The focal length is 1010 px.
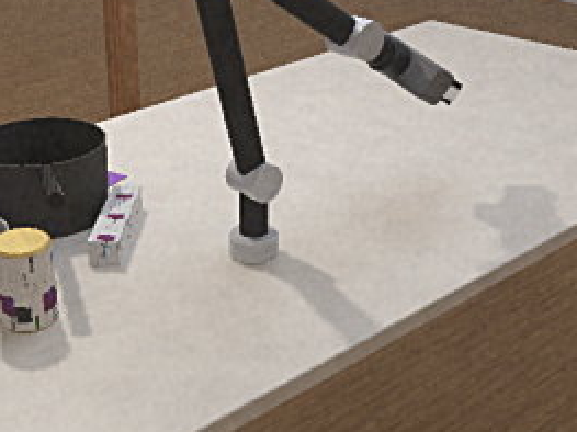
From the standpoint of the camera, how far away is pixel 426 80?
139.8 centimetres

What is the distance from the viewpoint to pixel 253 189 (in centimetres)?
130.6

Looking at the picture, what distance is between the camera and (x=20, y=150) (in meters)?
1.539

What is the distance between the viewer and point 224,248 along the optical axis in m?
1.402

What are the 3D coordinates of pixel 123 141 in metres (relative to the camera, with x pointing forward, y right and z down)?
(1.766, -0.290, -0.133)

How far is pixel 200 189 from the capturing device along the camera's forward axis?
1582mm

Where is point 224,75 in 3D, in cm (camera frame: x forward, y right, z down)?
(123.0, -7.8, -17.0)

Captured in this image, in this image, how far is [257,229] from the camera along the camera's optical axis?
53.22 inches

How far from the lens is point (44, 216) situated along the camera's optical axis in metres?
1.394

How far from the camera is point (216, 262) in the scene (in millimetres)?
1366

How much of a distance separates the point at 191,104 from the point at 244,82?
0.712 meters

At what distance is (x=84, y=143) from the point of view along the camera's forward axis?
1536 mm

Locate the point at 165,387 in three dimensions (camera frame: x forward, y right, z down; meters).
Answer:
(1.100, -0.135, 0.189)
